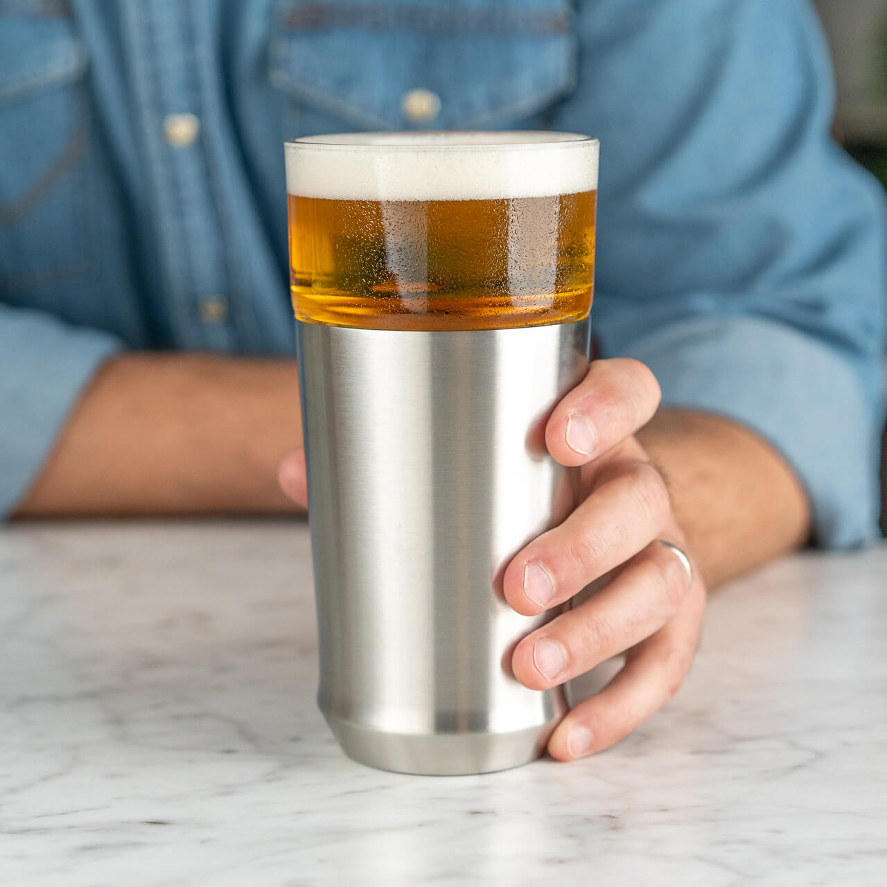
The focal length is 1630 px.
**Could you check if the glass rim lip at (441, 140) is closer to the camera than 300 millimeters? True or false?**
False

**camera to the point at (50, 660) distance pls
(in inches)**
Approx. 21.5 inches

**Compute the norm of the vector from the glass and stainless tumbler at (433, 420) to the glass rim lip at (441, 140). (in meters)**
Approx. 0.089 meters

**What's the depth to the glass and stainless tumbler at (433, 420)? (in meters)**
Approx. 0.424 meters

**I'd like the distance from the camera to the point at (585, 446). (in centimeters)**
Approx. 43.4 centimeters

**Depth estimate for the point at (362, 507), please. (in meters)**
Approx. 0.437 meters

